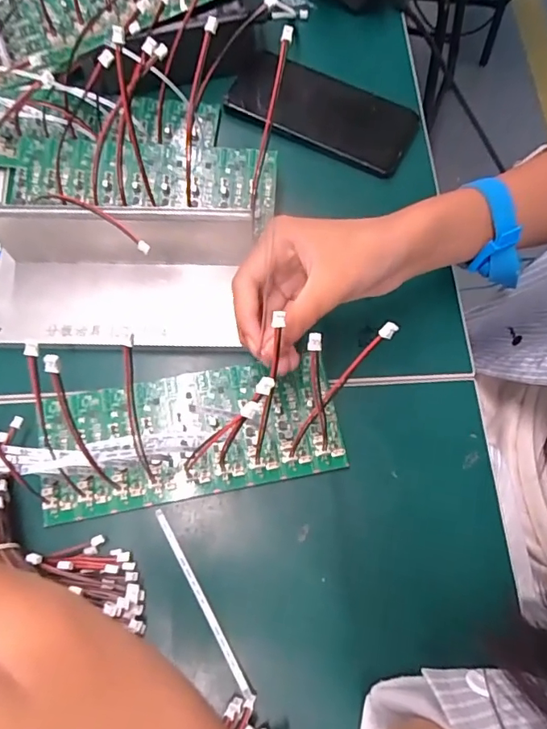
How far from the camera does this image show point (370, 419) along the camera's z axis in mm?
339

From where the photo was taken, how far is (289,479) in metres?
0.318

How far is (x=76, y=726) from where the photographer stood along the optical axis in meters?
0.083

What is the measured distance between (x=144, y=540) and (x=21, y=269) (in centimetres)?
21.8

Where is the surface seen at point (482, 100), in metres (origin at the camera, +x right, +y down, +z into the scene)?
(0.571, -0.719, 1.391)

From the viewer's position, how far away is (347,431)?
0.332 metres

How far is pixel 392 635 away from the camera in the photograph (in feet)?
0.936

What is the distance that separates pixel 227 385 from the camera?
0.338 meters

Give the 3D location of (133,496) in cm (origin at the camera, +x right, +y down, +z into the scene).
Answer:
(-9.0, 8.6, 30.9)

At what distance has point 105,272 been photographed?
14.36 inches

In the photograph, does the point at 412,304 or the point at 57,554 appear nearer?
the point at 57,554

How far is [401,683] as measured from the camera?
25.5 centimetres

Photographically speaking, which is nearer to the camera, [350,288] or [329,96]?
[350,288]

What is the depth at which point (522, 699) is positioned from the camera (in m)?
0.210

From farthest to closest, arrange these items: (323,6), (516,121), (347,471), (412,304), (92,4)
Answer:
(516,121) > (323,6) > (92,4) > (412,304) > (347,471)

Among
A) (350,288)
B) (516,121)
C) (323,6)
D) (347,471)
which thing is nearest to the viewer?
(350,288)

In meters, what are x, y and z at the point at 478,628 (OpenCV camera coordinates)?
(0.118, 0.152, 0.274)

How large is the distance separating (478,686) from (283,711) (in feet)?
0.417

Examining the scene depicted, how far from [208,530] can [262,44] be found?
1.333 feet

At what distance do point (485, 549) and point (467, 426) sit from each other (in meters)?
0.082

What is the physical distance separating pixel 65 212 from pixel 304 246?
0.155 metres

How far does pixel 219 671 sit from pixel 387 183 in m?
0.380

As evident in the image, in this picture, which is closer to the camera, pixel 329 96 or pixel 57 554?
pixel 57 554
